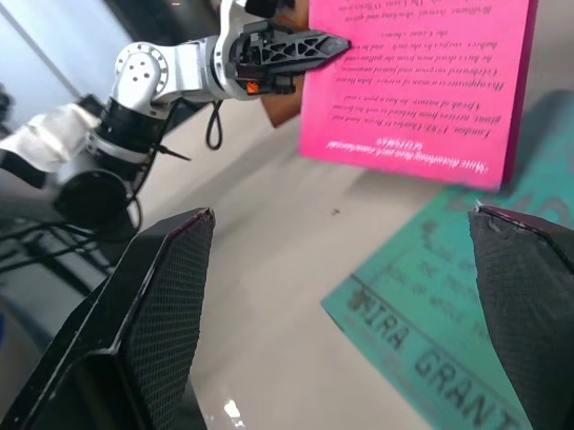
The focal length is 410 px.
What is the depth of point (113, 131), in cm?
41.2
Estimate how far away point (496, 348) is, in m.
0.086
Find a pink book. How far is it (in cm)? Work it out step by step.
Location: (432, 2)
Endpoints: (344, 37), (528, 58)
Size in the image = sqrt((528 - 344)^2 + (58 - 37)^2) = 185 px
Physical size: about 12.6 cm
Distance = focal length * physical size / size in the image = 410 * 12.6 / 185 = 27.9 cm
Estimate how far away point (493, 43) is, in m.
0.239
